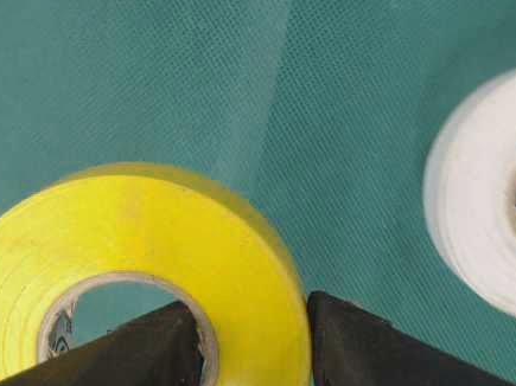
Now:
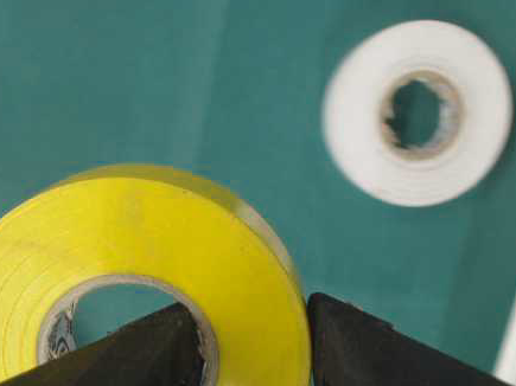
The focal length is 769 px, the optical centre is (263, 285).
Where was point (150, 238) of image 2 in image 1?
moved
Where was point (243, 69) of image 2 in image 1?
[311, 122]
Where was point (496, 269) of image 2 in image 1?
out of view
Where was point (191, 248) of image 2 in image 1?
moved
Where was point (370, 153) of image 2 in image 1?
[494, 247]
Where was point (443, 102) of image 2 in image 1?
out of view
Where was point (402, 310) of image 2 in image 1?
out of view
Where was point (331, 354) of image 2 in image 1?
on the gripper
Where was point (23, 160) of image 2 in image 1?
hidden
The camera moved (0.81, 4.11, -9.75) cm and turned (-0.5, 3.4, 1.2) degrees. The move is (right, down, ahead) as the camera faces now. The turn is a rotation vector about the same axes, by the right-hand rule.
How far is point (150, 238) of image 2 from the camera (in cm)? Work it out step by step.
In image 1: it moved, so can't triangulate
Depth ~ 13.7 cm
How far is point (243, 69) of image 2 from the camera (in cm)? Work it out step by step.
In image 1: (311, 122)
Lens distortion: small
Corrected for the turn = (311, 122) rotated by (0.5, -3.4, -1.2) degrees = (262, 115)
Parallax in y = 115 - 69 = 46 px
Pixels from centre = 115 - 285 = -170 px
Depth = (focal length * move down - pixels from centre * move ahead) / parallax = (769 * 4.11 - (-170) * (-9.75)) / 46 = (3160.59 - 1657.5) / 46 = 1503.09 / 46 = 32.7 cm
